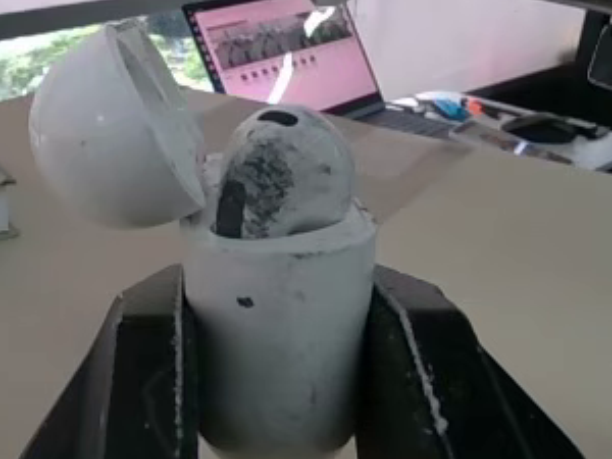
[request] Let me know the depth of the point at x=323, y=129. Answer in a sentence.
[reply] The range from the camera to the point at x=323, y=129 is 8.2 centimeters.
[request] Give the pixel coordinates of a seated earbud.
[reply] x=270, y=174
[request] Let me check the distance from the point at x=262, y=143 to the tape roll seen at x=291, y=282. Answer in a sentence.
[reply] I can't tell, because I don't see any tape roll.
